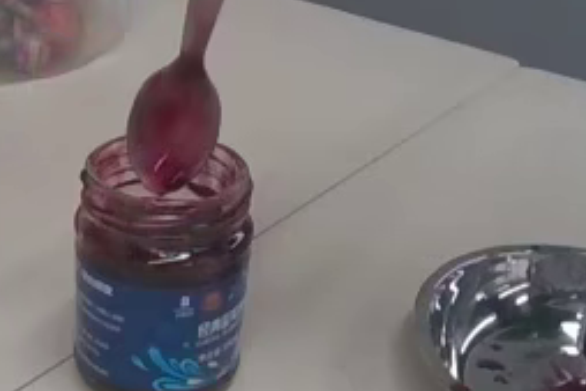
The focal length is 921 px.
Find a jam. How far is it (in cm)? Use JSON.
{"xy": [165, 276], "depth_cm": 27.2}
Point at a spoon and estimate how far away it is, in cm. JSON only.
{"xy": [183, 84], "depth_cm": 26.8}
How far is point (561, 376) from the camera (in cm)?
33.5
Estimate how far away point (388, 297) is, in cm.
37.5
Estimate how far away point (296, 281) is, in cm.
38.0
